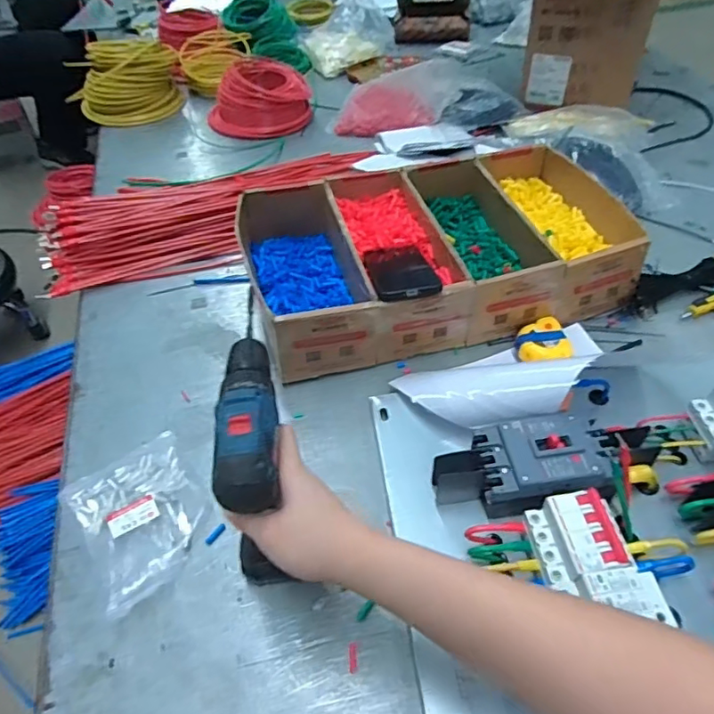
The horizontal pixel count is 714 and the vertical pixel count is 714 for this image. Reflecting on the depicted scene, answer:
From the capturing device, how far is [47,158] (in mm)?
2143

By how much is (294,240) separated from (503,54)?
1.128 meters

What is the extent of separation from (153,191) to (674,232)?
3.028 feet

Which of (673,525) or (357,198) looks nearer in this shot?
(673,525)

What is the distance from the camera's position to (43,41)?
193.2 centimetres

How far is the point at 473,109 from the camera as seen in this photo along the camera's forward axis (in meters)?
1.224

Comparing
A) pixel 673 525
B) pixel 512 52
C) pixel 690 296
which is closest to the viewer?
pixel 673 525

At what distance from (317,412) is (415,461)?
142 mm

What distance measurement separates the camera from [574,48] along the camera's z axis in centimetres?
117.2

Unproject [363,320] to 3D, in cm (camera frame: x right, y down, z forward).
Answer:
(0.8, -4.5, 66.2)

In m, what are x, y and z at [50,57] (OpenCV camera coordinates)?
(-1.128, -1.102, 1.979)

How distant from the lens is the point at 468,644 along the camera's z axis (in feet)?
1.168

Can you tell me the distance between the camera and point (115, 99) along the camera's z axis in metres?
1.329

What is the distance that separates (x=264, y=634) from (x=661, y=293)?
71.4cm

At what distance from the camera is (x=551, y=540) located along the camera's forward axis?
0.486 m

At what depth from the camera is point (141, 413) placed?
69.3 cm

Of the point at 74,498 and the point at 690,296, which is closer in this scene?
the point at 74,498

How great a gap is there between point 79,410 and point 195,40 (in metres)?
1.198

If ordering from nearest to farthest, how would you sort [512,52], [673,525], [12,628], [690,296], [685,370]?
[673,525], [685,370], [690,296], [12,628], [512,52]

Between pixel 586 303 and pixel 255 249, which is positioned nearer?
pixel 586 303

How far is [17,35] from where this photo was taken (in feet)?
6.230

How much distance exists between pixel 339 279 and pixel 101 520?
1.465 ft

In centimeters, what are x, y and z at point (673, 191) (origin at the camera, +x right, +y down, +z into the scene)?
(60.3, -31.5, 102.5)
